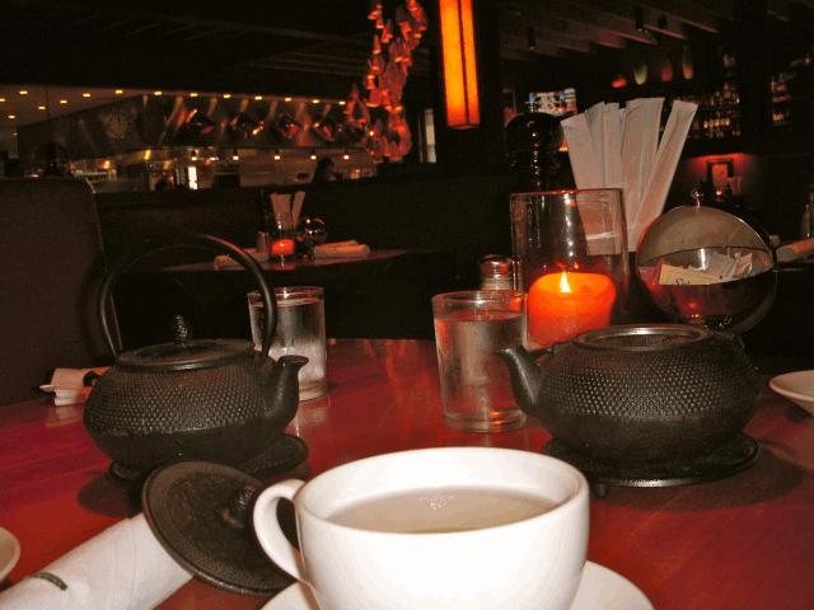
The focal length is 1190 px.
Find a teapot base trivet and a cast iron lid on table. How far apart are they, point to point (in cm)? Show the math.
Teapot base trivet: at (660, 473), depth ≈ 74.3 cm
Cast iron lid on table: at (211, 525), depth ≈ 66.1 cm
Difference across the image ≈ 26.7 cm
Depth difference = 74.3 − 66.1 = 8.2 cm
Straight-line distance = √(difference across the image² + depth difference²) = √(26.7² + 8.2²) = 27.9 cm
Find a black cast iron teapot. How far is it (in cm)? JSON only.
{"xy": [640, 393], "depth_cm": 72.9}
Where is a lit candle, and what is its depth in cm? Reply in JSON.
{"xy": [569, 305], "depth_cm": 99.8}
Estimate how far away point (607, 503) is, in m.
0.734
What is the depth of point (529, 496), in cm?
59.8
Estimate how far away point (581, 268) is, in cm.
101.0
